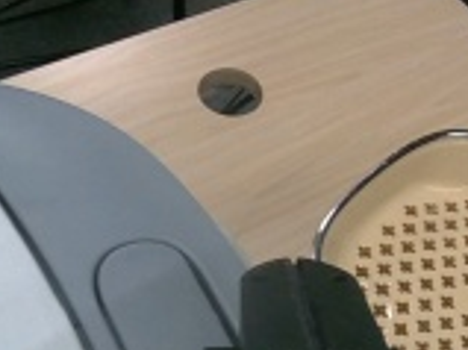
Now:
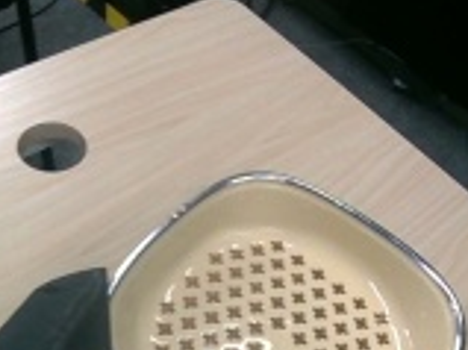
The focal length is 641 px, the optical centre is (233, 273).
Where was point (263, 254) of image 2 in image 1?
[457, 211]
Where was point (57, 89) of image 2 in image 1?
[234, 37]
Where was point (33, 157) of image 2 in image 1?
[210, 101]
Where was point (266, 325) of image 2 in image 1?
[458, 279]
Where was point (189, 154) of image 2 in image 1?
[361, 110]
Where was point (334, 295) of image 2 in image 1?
out of view
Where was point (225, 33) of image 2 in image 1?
out of view
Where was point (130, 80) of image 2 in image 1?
[307, 33]
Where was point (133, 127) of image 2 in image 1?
[308, 80]
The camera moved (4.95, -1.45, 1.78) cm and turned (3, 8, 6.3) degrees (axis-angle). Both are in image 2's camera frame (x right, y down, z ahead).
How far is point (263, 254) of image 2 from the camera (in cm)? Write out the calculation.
Same point in image 1: (457, 211)
Lens distortion: small
Without the rotation = (457, 211) rotated by (-3, -8, -6.3) degrees = (354, 228)
Shift in x = 354 - 263 = 91 px
Pixels from centre = 354 - 233 = 121 px
Depth = (focal length × move right - pixels from centre × move ahead) / shift = (641 × 4.95 - 121 × 1.78) / 91 = (3172.95 - 215.38) / 91 = 2957.57 / 91 = 32.5 cm
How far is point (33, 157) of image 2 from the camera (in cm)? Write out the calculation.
Same point in image 1: (210, 101)
Lens distortion: small
Without the rotation = (210, 101) rotated by (-3, -8, -6.3) degrees = (103, 142)
Shift in x = 103 - 33 = 70 px
Pixels from centre = 103 - 233 = -130 px
Depth = (focal length × move right - pixels from centre × move ahead) / shift = (641 × 4.95 - (-130) × 1.78) / 70 = (3172.95 - (-231.4)) / 70 = 3404.35 / 70 = 48.6 cm
